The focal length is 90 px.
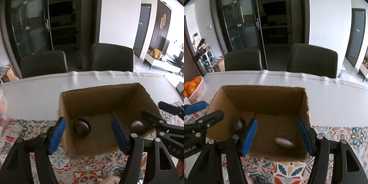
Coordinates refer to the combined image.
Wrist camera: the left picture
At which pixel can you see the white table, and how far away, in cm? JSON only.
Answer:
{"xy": [32, 96], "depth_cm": 37.0}

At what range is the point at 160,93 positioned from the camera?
0.441 m

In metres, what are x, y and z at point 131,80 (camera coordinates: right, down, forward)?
(0.245, -0.075, 0.495)

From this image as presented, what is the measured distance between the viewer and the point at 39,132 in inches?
10.21

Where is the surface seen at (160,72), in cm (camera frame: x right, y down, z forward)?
(216.5, -64.2, 207.2)

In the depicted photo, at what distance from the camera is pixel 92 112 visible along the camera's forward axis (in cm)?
29.4

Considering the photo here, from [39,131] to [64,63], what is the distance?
1.342ft

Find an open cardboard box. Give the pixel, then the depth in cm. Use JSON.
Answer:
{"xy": [100, 90], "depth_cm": 22.2}

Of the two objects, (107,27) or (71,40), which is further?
(71,40)

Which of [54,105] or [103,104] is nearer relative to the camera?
[103,104]

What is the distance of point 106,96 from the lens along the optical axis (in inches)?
9.72

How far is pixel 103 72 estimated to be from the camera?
0.516 metres

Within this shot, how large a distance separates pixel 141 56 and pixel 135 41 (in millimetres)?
964

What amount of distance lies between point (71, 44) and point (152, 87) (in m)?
3.041

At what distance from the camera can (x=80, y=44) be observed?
1.347 m

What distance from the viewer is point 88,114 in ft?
0.975

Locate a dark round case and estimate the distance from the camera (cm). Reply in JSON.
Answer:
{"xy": [81, 127], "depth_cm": 24.1}

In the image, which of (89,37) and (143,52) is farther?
(143,52)

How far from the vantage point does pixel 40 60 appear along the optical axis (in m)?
0.473

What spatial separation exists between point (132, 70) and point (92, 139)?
670mm
